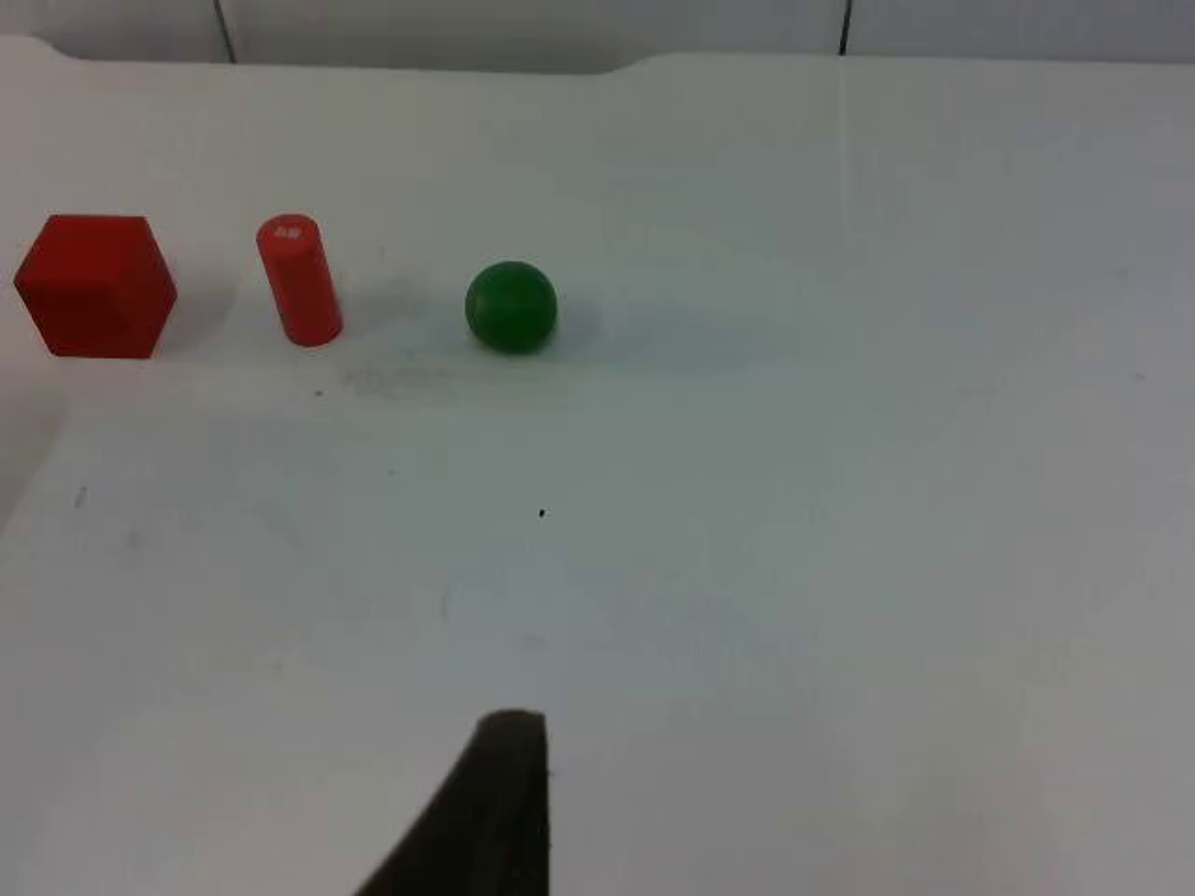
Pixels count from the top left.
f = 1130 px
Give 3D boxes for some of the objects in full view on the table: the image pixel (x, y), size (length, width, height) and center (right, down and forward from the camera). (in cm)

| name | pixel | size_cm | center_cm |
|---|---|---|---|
| green ball | [510, 307] | [4.0, 2.9, 3.8] | [-4.1, -6.1, 54.6] |

